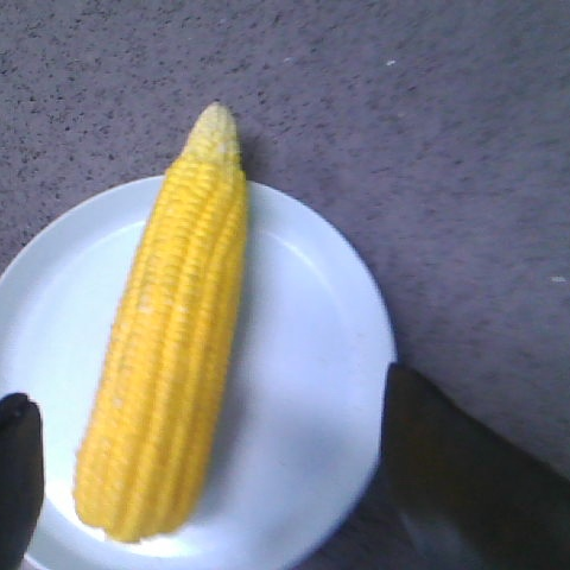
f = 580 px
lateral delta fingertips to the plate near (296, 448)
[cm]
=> 3.4 centimeters right or so.
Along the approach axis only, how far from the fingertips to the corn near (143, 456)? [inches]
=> About 2.8 inches, forward only.
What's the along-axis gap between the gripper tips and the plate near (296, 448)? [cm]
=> 10.3 centimeters from the fingertips.
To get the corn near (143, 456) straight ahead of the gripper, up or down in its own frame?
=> Move down.
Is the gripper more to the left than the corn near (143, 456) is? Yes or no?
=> no
